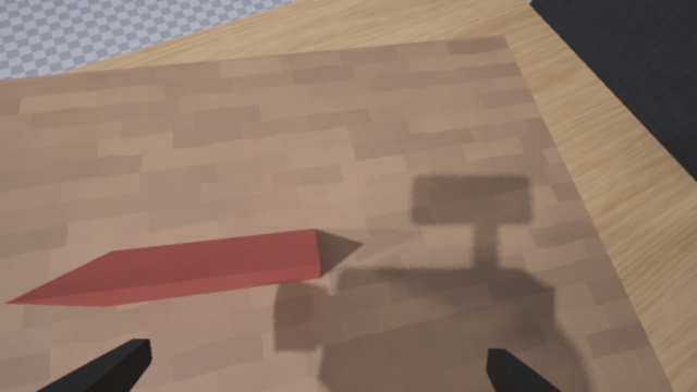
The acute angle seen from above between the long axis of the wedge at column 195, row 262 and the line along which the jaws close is 9°.
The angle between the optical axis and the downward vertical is 21°.
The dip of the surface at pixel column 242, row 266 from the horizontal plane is 62°.
